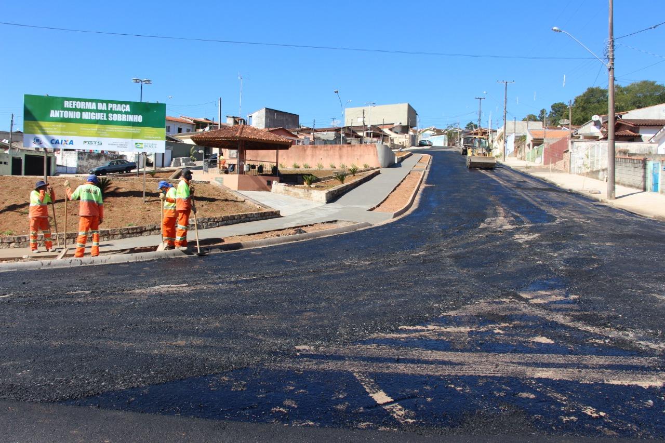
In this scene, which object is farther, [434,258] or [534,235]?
[534,235]

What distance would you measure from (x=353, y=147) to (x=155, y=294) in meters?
32.5

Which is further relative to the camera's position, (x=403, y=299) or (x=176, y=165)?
(x=176, y=165)

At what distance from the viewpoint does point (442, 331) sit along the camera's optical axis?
18.6 ft

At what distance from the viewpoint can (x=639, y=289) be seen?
24.9 ft

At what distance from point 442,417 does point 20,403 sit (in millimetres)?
3279

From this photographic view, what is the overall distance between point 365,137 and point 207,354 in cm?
6871

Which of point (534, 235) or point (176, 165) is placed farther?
point (176, 165)

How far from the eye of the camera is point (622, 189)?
86.8ft

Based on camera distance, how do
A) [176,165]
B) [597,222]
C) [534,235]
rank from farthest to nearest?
[176,165] > [597,222] > [534,235]

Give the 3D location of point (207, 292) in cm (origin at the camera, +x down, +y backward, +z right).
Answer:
(106, -751, -189)

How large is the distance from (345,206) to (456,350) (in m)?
15.3

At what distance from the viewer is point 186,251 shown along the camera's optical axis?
11.2 meters

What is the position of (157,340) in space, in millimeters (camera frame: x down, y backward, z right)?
(1274, -5328, -1870)

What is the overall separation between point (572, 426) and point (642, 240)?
10704 mm

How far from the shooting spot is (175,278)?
8.51 m

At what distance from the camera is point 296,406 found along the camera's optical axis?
155 inches

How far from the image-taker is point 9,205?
50.0 feet

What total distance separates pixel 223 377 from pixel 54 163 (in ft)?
117

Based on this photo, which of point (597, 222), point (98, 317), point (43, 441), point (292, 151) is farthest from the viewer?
point (292, 151)

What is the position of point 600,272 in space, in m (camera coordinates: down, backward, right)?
(0.90, -8.84, 4.74)

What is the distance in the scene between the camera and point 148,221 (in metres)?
15.0

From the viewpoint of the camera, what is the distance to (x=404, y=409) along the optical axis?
388 centimetres
